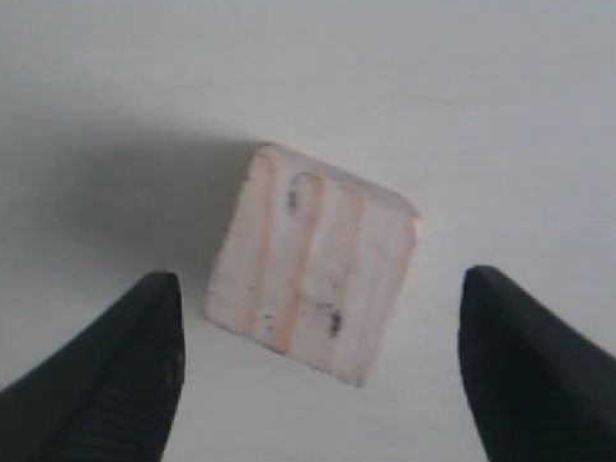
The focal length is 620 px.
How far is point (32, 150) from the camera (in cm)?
22.4
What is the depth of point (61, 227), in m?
0.23
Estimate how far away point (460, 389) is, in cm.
21.8
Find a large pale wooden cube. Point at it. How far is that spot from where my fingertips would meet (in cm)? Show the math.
Where the fingertips would meet: at (321, 317), depth ~ 12.0 cm
Large pale wooden cube: at (311, 264), depth ~ 16.9 cm
Forward = object depth - fingertip depth = 16.9 - 12.0 = 4.9 cm
Right of the fingertips ~ -0.2 cm
Down from the fingertips ~ -0.1 cm
Straight-line distance = sqrt(forward**2 + right**2 + down**2) = sqrt(4.9**2 + (-0.2)**2 + (-0.1)**2) = 4.9 cm
